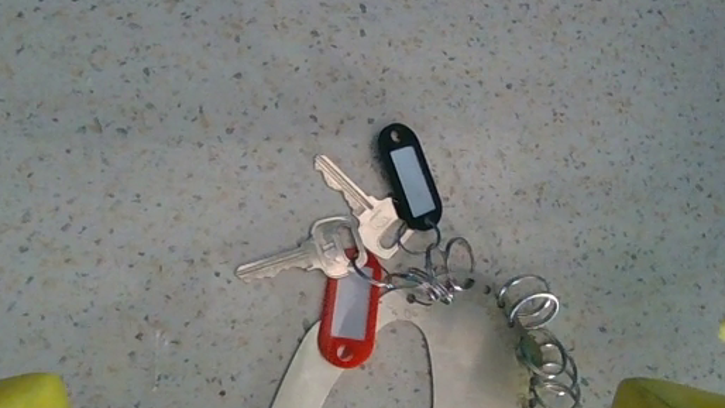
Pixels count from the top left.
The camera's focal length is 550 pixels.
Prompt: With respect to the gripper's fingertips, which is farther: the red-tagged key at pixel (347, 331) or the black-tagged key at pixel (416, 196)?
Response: black-tagged key

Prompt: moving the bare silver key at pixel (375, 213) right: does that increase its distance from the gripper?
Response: yep

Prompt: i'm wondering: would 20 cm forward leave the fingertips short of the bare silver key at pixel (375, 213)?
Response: nope

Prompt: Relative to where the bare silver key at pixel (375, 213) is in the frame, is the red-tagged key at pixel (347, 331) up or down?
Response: down

